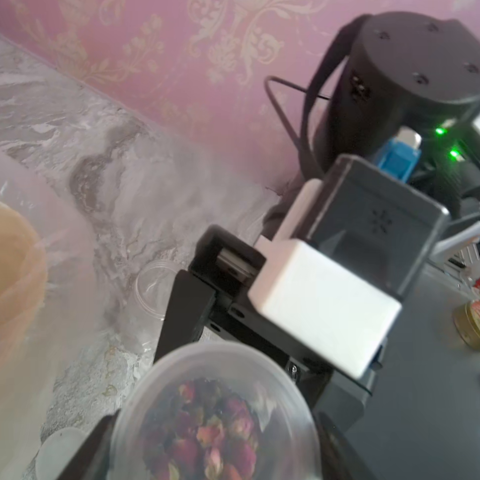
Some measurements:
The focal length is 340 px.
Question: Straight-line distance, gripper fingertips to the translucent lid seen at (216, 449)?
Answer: Approx. 14mm.

